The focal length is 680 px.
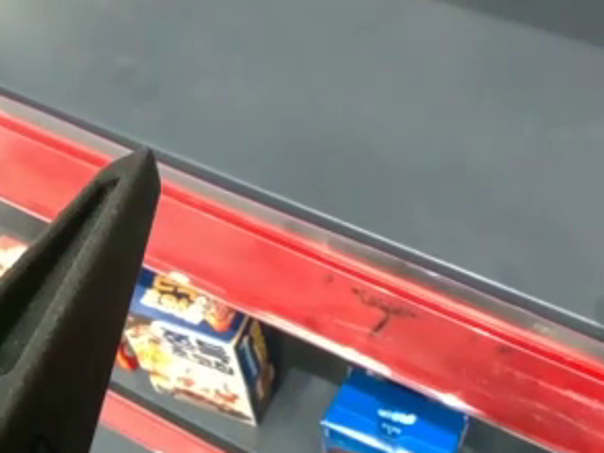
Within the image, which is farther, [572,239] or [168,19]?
[168,19]

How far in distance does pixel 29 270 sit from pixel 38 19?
26.9 cm

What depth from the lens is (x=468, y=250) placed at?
0.243m

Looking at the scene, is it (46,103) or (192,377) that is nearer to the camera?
(46,103)

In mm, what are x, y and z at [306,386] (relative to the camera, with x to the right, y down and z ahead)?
(6, 142, 612)

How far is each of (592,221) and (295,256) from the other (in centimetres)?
11.3

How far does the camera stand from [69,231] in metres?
0.101

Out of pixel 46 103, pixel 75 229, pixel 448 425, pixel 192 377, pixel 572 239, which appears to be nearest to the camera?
pixel 75 229

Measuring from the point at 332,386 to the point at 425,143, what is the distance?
0.379 m

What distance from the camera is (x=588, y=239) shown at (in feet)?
0.790

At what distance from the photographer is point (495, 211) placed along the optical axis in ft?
0.827

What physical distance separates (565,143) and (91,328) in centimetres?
22.6

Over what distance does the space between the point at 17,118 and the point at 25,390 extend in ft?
0.789

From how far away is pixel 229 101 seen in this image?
290mm

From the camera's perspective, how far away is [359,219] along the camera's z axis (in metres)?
0.254

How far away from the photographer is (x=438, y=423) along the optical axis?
47.8 cm

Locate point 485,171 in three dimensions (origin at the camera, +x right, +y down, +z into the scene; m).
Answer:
(0.074, -0.022, 0.263)

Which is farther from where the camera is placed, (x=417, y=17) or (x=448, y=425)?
(x=448, y=425)

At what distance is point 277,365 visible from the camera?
1.978 ft

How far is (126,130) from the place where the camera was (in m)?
0.283

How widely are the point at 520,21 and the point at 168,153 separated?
175 millimetres

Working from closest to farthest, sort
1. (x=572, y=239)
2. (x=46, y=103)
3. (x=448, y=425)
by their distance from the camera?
(x=572, y=239) → (x=46, y=103) → (x=448, y=425)

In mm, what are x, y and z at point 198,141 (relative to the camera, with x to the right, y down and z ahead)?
(-41, -35, 279)
